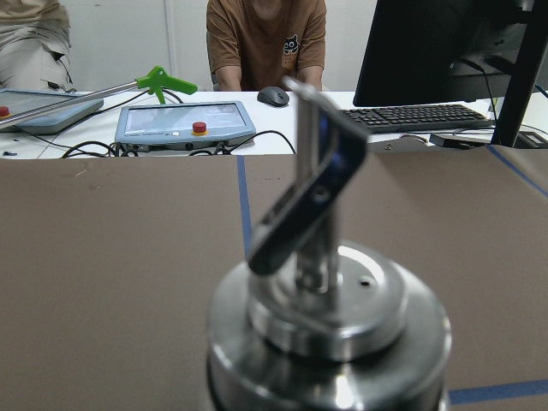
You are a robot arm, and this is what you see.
How far into the scene is the surface at (360, 170), counting from the camera (cm)?
56.3 centimeters.
Which is at a greater distance from the camera, the surface at (105, 221) or the shiny silver cap at (330, 325)?
The surface at (105, 221).
Find the depth of the surface at (480, 354). Give it in cm.
30.3 centimeters.
Determine whether the surface at (250, 201) or the surface at (520, 116) is closer to the camera.
The surface at (250, 201).
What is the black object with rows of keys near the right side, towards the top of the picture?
It is a computer keyboard.
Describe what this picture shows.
A blurry, shiny metal object with a black lever-like part stands close to the camera over a brown surface marked with blue lines, with a white desk holding electronics and people behind it.
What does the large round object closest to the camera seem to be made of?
Shiny metal
